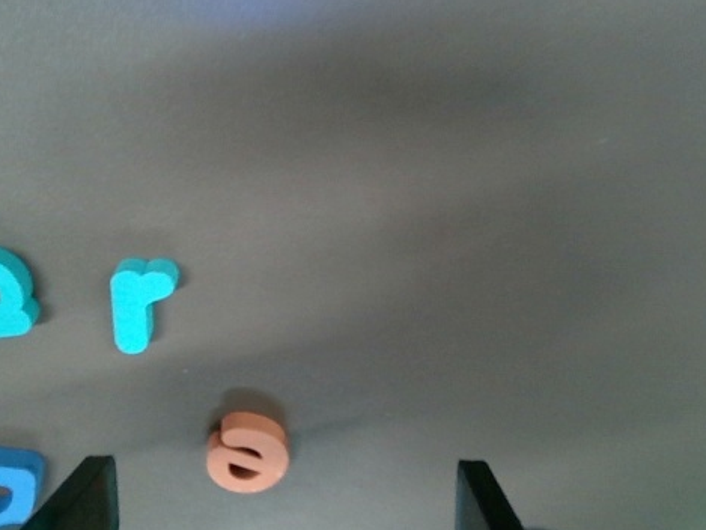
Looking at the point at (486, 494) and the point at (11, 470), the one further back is the point at (11, 470).
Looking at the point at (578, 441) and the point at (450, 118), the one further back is the point at (578, 441).
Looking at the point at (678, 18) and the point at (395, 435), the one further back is the point at (395, 435).
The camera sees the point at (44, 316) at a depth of 0.158 metres.
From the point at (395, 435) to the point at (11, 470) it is 0.118 metres.
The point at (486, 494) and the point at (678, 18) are 0.127 metres apart.
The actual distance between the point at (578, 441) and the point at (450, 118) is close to 0.126 metres.
